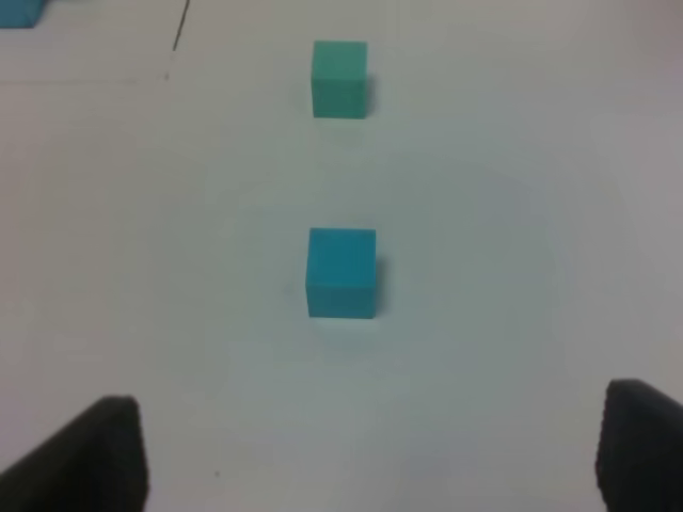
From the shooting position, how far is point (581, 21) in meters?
0.580

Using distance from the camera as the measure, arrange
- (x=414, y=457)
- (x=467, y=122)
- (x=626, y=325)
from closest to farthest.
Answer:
(x=414, y=457), (x=626, y=325), (x=467, y=122)

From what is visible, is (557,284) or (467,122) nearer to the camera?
(557,284)

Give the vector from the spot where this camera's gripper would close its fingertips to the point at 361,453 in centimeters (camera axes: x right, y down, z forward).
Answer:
(0.7, 7.7, 23.5)

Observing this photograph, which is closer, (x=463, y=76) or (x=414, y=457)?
(x=414, y=457)

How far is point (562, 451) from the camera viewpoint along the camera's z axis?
357 millimetres

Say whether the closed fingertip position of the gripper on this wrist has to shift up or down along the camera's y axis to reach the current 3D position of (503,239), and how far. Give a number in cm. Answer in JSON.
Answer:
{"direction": "up", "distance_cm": 4.2}

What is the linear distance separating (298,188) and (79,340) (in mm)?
176

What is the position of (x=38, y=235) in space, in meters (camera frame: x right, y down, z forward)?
(-0.203, -0.015, 0.438)

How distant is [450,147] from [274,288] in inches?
6.99

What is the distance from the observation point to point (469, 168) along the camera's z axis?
1.569ft

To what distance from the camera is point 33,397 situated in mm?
372

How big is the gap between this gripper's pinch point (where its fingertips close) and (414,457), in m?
0.249

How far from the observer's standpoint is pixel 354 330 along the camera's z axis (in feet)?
1.308

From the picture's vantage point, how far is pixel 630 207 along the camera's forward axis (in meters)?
0.458

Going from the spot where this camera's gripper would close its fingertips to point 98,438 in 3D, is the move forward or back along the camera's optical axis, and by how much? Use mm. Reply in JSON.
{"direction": "back", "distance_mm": 20}

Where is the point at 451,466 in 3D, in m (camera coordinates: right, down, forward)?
(0.058, 0.113, 0.352)

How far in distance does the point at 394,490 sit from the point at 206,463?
101mm

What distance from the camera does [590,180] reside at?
1.548ft

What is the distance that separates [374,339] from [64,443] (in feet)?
1.000

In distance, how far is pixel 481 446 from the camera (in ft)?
1.175

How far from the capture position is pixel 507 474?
35.0 cm

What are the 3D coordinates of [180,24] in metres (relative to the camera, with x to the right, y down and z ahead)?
(-0.142, -0.204, 0.573)

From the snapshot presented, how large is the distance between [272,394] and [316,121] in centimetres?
22.7

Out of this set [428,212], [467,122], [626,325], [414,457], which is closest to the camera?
[414,457]

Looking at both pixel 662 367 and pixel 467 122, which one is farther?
pixel 467 122

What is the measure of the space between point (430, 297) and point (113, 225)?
8.60 inches
